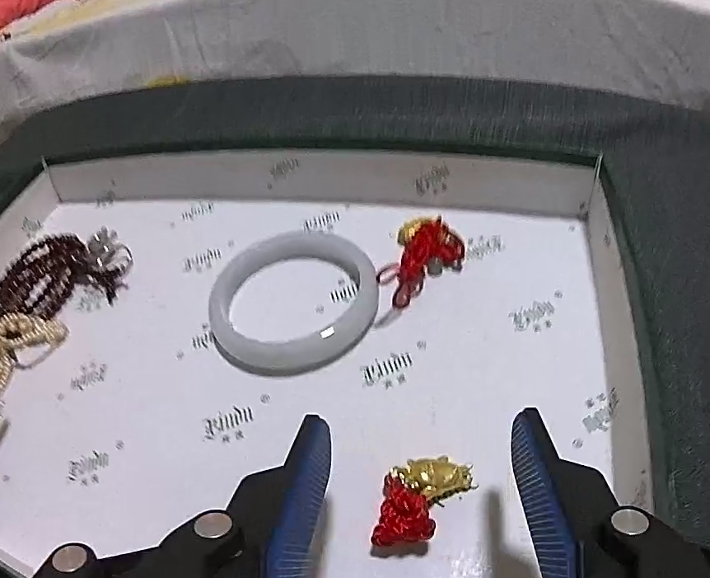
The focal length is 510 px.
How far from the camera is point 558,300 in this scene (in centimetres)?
18.7

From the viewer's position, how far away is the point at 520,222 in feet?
0.73

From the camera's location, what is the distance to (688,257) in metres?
0.20

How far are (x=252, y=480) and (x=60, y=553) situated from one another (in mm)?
41

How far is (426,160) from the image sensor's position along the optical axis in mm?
223

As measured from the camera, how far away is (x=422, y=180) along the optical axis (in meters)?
0.23

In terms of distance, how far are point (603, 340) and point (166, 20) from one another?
1.703ft

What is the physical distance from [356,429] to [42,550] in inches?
4.96

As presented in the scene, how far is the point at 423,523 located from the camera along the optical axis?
124 millimetres

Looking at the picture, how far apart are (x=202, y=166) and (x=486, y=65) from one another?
9.90 inches

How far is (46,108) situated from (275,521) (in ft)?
2.27

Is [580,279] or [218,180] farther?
[218,180]

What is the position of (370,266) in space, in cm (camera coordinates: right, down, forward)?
(0.6, -0.9, 20.0)

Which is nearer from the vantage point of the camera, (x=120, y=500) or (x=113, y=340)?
(x=120, y=500)

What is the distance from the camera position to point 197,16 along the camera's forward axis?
450 mm

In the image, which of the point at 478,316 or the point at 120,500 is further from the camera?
the point at 478,316

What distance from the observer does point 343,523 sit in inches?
5.47

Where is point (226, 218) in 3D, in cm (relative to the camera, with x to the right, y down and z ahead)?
(-6.6, -3.6, 25.2)

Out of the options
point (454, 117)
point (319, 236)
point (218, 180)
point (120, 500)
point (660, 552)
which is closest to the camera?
point (660, 552)

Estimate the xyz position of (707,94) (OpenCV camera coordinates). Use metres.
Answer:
(0.280, -0.163, 0.315)

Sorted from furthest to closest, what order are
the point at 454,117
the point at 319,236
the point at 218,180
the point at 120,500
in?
the point at 454,117, the point at 218,180, the point at 319,236, the point at 120,500

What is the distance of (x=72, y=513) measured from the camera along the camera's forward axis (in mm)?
148

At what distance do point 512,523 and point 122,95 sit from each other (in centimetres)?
53.0
